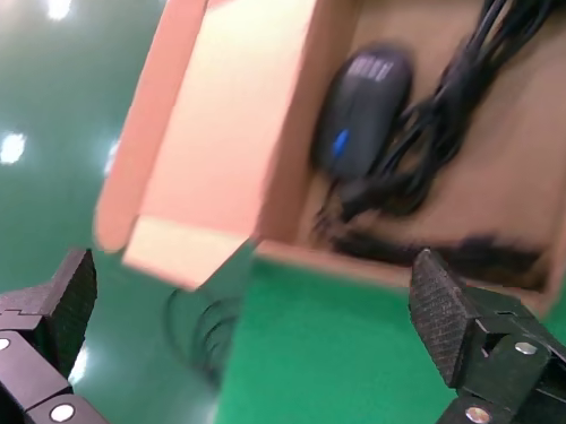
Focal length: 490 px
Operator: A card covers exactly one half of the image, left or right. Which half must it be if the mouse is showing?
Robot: left
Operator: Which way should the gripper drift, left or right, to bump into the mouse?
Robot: right
